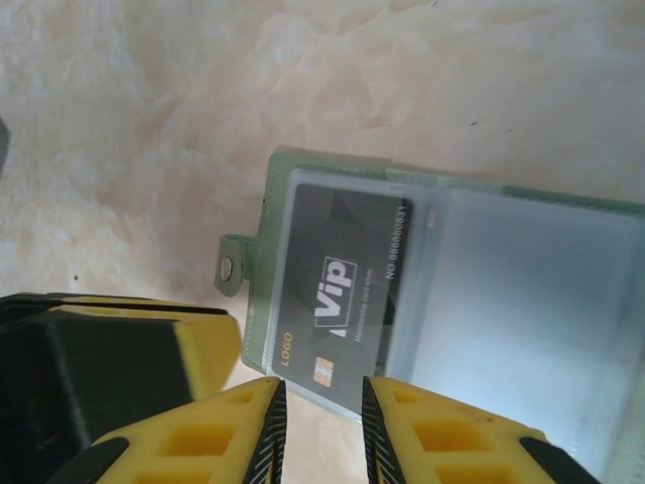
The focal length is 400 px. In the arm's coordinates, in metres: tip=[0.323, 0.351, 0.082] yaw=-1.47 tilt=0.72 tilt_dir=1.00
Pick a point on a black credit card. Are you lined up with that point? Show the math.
Black credit card: at (348, 234)
Where the gripper would land if lowered straight down: (422, 337)
Error right in the image ≈ -0.032 m
Error up in the image ≈ 0.038 m
Image right, in the arm's axes = (cos(yaw), sin(yaw)) = (cos(-1.47), sin(-1.47)) = (0.101, -0.995)
Image up, in the arm's axes = (-sin(yaw), cos(yaw)) = (0.995, 0.101)
Move = error right · image right + error up · image up = -0.032 · (0.101, -0.995) + 0.038 · (0.995, 0.101) = (0.035, 0.036) m
Goal = tip + move = (0.323, 0.351) + (0.035, 0.036) = (0.358, 0.387) m
Length of the move = √(0.035² + 0.036²) = 0.050 m
Lined up (within 0.02 m)? 0.050 ≥ 0.02, so no
